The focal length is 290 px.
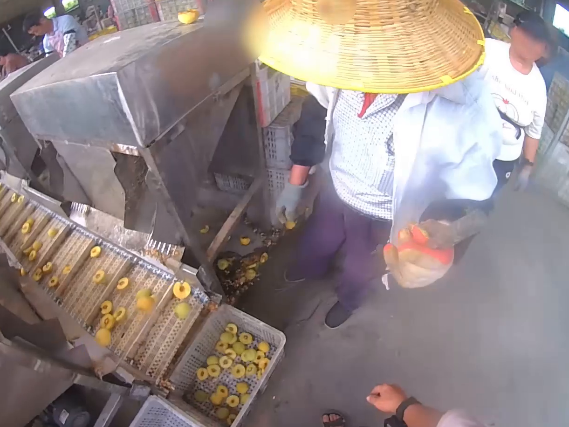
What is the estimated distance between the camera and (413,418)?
427 millimetres

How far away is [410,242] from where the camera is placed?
37.8 cm

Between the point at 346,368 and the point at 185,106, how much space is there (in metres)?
1.322

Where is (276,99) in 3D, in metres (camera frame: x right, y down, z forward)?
(-0.029, -0.561, 1.325)

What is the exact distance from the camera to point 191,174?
92.6cm

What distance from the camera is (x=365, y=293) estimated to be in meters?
1.259

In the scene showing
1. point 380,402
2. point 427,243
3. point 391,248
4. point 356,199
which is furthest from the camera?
point 356,199

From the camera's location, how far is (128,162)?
0.816 m

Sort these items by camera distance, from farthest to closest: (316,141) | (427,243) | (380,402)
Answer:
(316,141)
(380,402)
(427,243)

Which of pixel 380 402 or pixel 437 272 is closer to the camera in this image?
pixel 437 272

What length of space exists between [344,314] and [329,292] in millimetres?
136

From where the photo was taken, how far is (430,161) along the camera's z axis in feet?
1.646

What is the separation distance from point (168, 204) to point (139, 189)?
0.562ft

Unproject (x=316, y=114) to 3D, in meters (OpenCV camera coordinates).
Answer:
(0.099, -0.303, 0.832)

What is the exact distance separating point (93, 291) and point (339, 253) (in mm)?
1152

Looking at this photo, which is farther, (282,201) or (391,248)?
(282,201)

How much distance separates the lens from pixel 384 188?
0.640 meters

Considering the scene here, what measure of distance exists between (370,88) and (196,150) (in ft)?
2.417

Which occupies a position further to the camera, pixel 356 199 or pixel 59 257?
pixel 59 257

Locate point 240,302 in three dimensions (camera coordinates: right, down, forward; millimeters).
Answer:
(-246, 503, 1561)

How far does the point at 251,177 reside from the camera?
4.776ft

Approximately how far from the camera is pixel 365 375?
46.46 inches

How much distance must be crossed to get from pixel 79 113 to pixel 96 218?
0.669m
